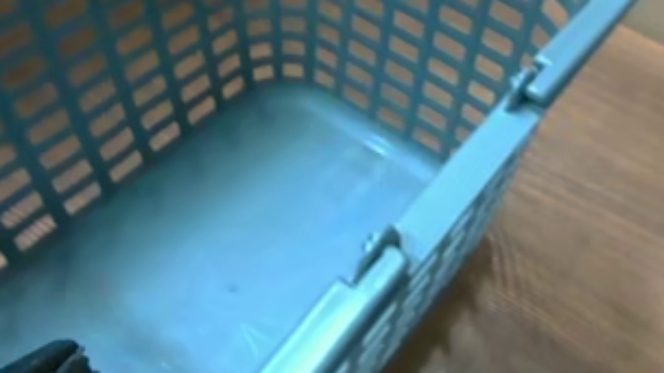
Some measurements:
| lens-to-point at (234, 177) distance | 55.3 cm. |
| viewer distance to the point at (597, 332) | 50.8 cm. |
| camera depth of the point at (245, 99) | 59.1 cm. |
| the point at (383, 190) distance from lens | 55.4 cm. |
| estimated 3D distance, the point at (488, 258) to the point at (383, 190) | 9.7 cm. |
